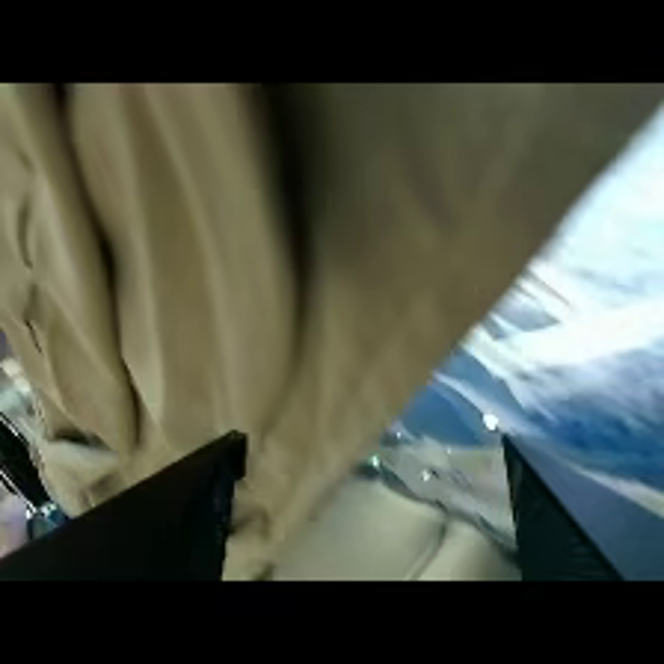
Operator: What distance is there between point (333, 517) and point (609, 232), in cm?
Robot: 21.2 centimetres
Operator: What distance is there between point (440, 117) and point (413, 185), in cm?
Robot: 1.9 centimetres
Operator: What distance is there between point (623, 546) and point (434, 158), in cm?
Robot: 8.6 centimetres
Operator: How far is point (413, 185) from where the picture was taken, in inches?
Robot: 6.1 inches
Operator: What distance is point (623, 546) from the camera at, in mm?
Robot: 108 millimetres
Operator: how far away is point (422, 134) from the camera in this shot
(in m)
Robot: 0.144 metres
